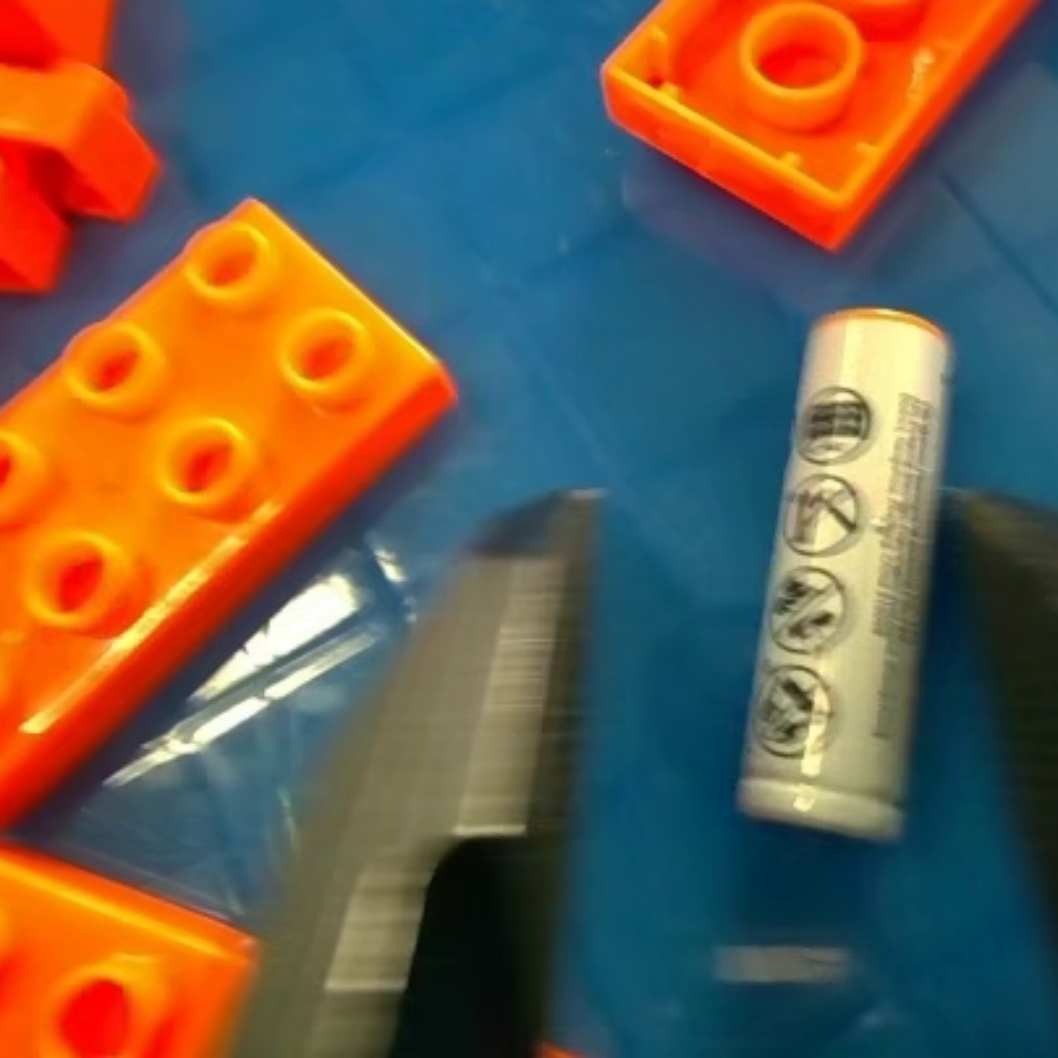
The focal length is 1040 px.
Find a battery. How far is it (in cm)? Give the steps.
Location: (847, 572)
Endpoints: (818, 829), (877, 309)
Apparent span = √((877 − 818)² + (829 − 309)²) = 523 px
True span ≈ 5.0 cm
Depth = focal length × true span / apparent span = 1040 × 5.0 / 523 = 9.9 cm
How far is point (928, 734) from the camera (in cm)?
9.9
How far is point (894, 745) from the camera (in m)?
0.091
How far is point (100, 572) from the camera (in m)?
0.100
